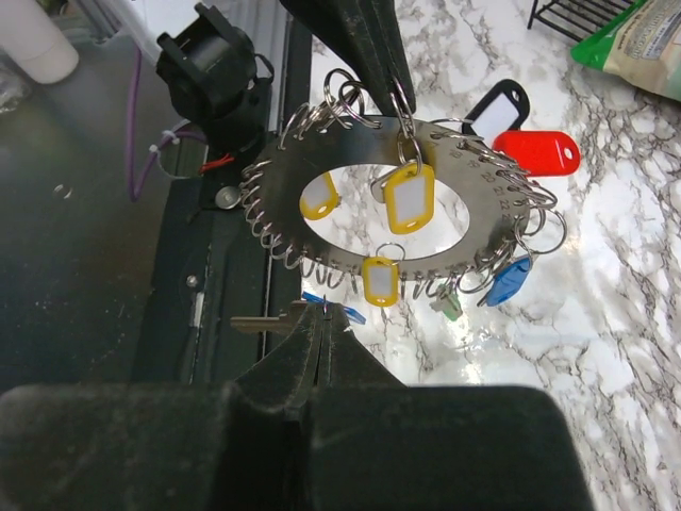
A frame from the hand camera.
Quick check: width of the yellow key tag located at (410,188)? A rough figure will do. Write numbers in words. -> twenty-one millimetres
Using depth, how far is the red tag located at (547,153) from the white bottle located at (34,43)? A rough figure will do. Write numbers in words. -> six hundred ninety millimetres
